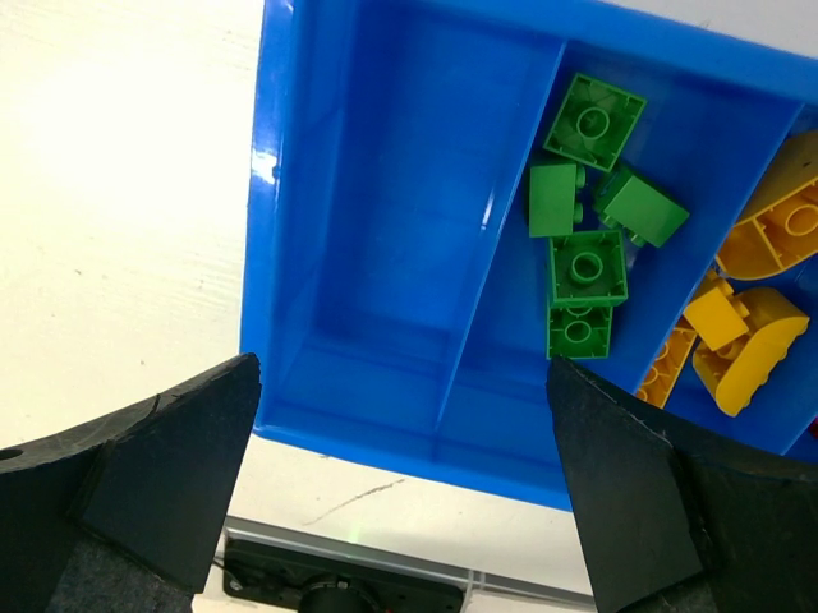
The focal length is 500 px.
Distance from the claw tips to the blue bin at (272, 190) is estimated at 3.1 in.
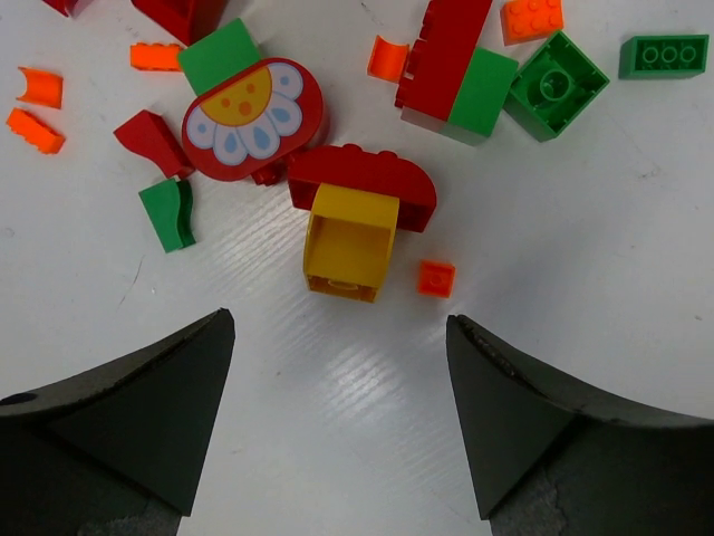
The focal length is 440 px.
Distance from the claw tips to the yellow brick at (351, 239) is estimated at 1.4 in.
